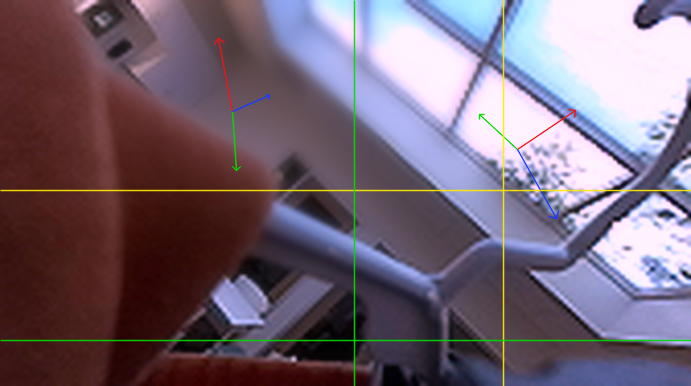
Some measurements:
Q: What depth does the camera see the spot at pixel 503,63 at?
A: 2.18 m
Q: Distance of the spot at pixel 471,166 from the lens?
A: 2.87 m
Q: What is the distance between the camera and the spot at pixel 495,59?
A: 2.18 m
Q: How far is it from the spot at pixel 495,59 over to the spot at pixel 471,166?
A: 0.89 m
